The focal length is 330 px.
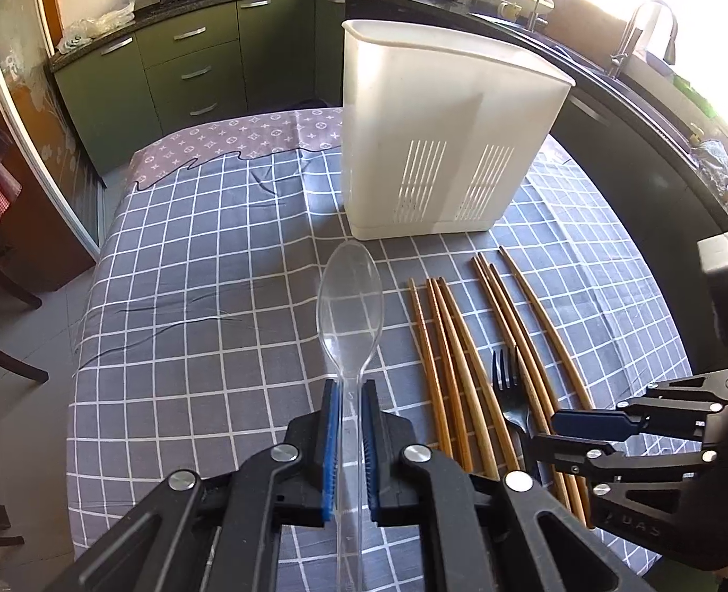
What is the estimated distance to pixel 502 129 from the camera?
0.175 meters

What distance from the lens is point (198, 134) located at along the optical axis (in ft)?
1.088

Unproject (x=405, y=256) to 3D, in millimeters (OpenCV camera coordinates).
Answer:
(32, -31, 253)

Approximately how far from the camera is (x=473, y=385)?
20.0 cm

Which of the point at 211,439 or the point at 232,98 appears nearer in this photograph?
the point at 211,439

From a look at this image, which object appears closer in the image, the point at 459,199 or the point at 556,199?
the point at 459,199

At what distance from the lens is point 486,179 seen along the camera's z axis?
216mm

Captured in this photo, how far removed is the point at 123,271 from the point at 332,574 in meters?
0.276

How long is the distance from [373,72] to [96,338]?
262mm

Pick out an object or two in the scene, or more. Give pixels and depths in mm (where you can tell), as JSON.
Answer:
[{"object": "white utensil holder", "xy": [436, 144], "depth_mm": 182}, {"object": "clear plastic spoon", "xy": [351, 314]}, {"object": "counter", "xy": [192, 282], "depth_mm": 224}]

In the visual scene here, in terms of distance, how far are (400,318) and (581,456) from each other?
0.147 m

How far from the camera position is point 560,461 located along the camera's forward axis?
0.130 meters

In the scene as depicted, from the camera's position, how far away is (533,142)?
7.35 inches

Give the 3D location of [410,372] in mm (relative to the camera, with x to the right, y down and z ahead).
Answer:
(30, 49, 205)

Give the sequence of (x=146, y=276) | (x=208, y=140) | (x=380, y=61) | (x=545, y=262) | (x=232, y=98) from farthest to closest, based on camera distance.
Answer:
(x=232, y=98) > (x=208, y=140) > (x=545, y=262) > (x=146, y=276) > (x=380, y=61)

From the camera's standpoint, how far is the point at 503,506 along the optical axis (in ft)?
0.192

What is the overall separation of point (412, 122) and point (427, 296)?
0.401 ft

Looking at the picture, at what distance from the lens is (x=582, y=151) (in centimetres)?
64.1
